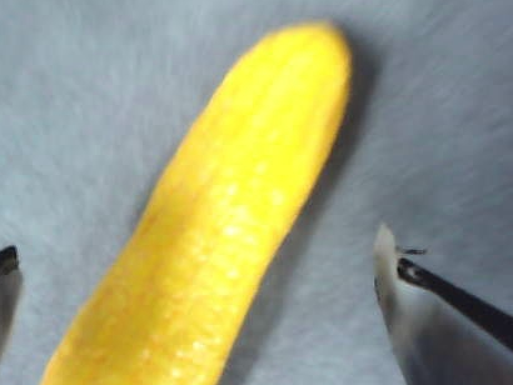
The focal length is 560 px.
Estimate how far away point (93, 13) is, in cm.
17.8
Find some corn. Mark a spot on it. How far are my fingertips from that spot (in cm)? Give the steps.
Where the fingertips would meet: pixel (202, 262), depth ≈ 13.4 cm
Corn: pixel (138, 360), depth ≈ 13.1 cm
Ahead = object depth − fingertip depth = 13.1 − 13.4 = -0.3 cm
Right of the fingertips ≈ -1.5 cm
Down from the fingertips ≈ 2.2 cm
Distance = √(ahead² + right² + down²) = √((-0.3)² + (-1.5)² + 2.2²) = 2.7 cm
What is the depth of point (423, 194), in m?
0.16
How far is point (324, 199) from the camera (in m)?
0.16
